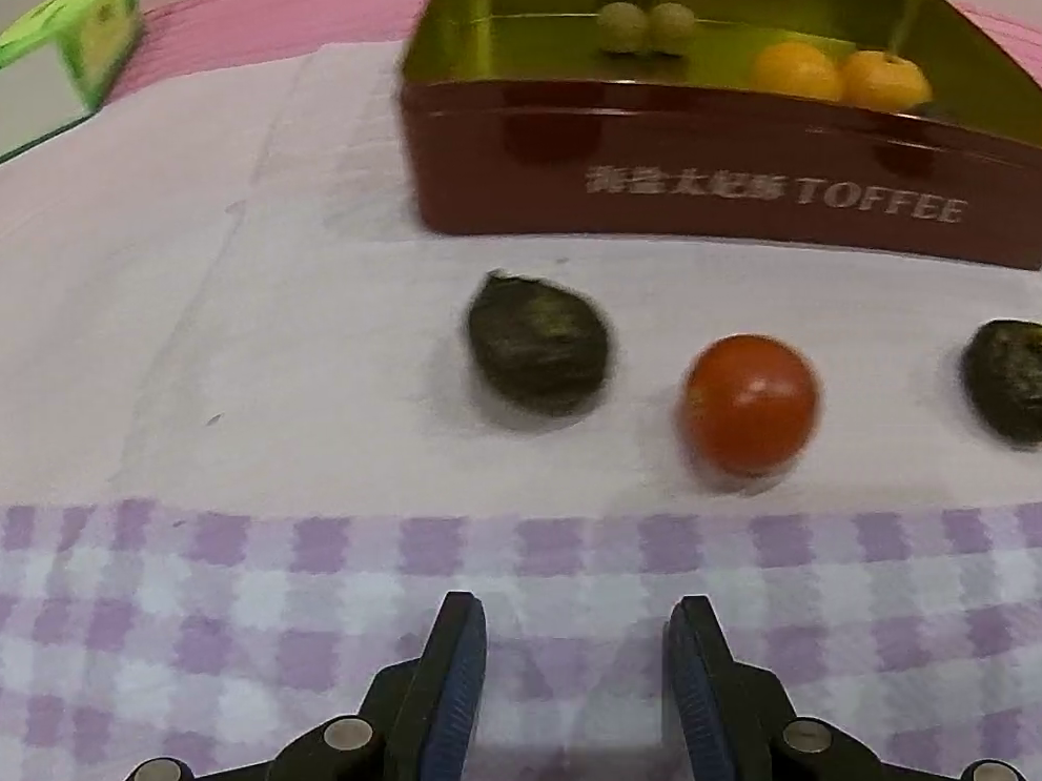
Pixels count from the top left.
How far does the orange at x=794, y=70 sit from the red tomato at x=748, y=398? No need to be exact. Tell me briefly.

About 6 inches, straight-line.

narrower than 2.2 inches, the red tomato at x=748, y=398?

yep

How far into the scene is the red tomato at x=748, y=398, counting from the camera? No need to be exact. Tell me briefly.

Depth: 5 inches.

